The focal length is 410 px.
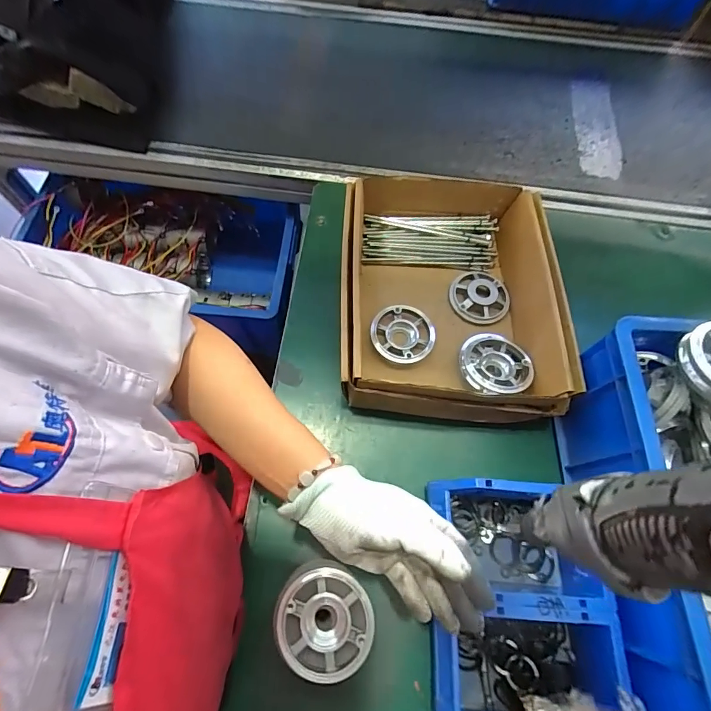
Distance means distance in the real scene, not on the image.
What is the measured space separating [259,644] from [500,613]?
248mm

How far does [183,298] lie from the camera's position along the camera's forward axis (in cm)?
33.7

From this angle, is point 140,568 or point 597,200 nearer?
point 140,568

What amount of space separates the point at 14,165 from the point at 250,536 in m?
0.770

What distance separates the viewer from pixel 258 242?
89.7 cm

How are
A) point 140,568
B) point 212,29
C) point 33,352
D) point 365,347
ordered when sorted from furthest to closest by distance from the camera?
point 212,29 > point 365,347 > point 140,568 > point 33,352

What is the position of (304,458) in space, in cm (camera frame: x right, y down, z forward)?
(-4.2, 8.2, 32.7)

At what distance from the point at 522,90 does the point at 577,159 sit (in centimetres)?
19.7

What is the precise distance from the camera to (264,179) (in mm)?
658

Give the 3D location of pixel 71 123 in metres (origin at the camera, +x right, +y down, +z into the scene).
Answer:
(-0.477, -0.390, 0.643)

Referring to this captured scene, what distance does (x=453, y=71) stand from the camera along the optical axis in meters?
0.830

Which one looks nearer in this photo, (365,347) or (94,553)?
(94,553)

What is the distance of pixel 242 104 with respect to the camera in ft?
2.857

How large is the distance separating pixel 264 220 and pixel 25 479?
0.800m

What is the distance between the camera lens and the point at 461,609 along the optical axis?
326 mm

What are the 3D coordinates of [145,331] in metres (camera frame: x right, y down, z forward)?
(-0.161, -0.019, 0.300)

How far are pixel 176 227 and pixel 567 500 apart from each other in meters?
0.865

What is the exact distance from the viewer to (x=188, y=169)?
655mm

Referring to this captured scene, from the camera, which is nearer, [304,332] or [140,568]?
[140,568]

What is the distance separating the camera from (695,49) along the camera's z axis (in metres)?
0.856

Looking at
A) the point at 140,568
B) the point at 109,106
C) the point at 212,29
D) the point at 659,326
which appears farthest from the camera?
the point at 212,29

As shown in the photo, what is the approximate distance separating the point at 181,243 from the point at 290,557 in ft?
2.141

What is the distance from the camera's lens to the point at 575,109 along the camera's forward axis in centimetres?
75.0
